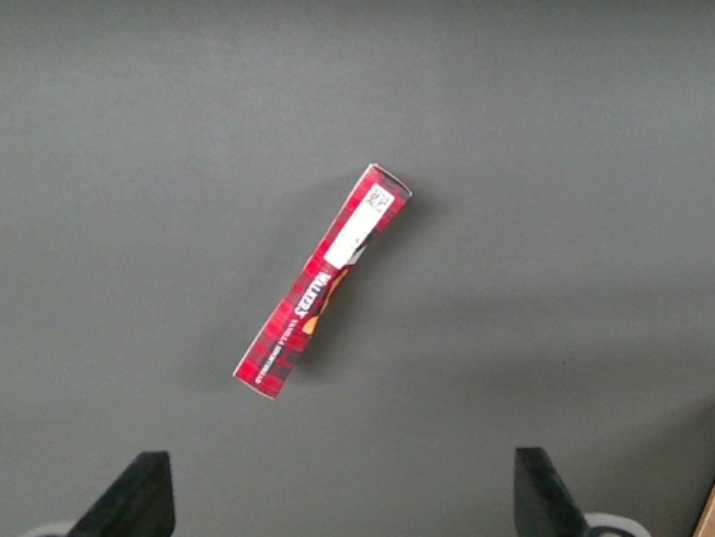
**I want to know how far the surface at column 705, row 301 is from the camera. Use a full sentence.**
The estimated depth of the surface at column 705, row 301 from the camera is 0.570 metres.

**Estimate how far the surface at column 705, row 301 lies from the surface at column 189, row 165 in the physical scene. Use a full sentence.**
The surface at column 705, row 301 lies at a distance from the surface at column 189, row 165 of about 0.524 metres.

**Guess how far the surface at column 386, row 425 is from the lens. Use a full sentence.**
The camera is separated from the surface at column 386, row 425 by 0.598 metres.

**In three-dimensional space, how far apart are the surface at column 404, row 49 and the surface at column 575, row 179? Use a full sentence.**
distance from the surface at column 404, row 49 to the surface at column 575, row 179 is roughly 0.204 metres

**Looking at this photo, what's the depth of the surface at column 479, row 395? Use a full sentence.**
The surface at column 479, row 395 has a depth from the camera of 0.592 metres.

